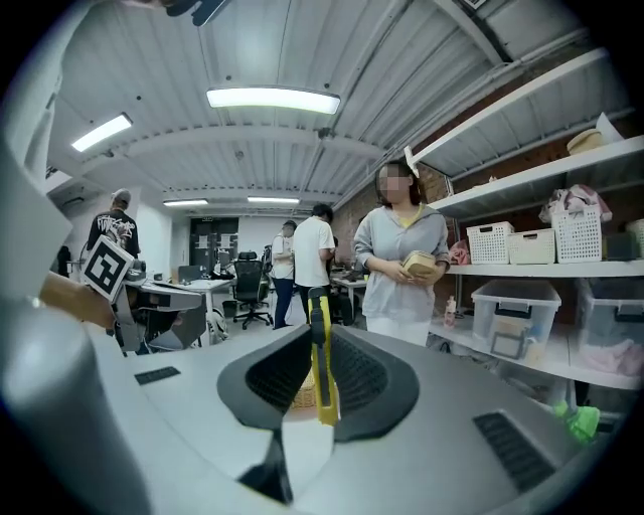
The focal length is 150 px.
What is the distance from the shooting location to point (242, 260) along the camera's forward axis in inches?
113.89

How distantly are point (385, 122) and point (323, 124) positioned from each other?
868mm

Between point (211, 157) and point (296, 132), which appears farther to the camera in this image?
point (211, 157)

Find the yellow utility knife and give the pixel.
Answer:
[322,364]

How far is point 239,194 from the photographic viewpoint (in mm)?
3510

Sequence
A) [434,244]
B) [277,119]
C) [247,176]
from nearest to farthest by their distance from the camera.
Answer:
[434,244]
[277,119]
[247,176]

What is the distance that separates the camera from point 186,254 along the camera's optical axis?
4.378 m

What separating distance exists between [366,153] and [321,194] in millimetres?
2112

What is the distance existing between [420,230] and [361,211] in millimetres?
2550

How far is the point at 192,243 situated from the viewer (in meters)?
4.470

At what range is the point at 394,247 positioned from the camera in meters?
0.724

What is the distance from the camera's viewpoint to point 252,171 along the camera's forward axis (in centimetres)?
280.4

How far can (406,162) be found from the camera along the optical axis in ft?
5.893

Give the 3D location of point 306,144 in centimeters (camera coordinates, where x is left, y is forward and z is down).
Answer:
(25.4, 191.6, -161.9)

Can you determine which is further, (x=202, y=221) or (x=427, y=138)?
(x=202, y=221)

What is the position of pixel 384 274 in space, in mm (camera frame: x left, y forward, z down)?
(-309, 740, 92)

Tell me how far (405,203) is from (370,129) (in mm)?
1911

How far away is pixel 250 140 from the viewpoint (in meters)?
1.690
